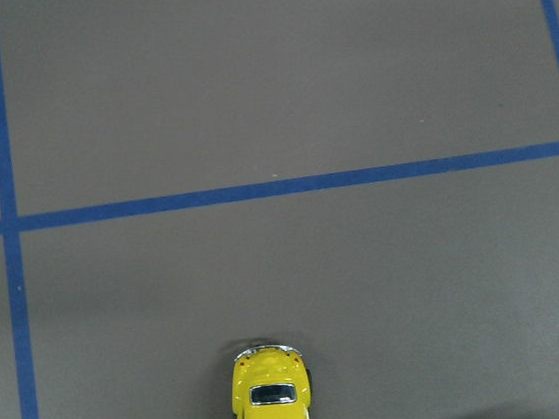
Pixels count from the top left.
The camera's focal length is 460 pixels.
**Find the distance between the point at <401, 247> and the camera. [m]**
0.323 m

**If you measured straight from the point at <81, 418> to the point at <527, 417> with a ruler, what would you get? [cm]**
29.6 cm

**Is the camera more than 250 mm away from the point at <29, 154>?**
Yes

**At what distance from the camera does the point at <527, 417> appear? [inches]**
12.4 in

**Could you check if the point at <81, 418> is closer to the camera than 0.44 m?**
Yes

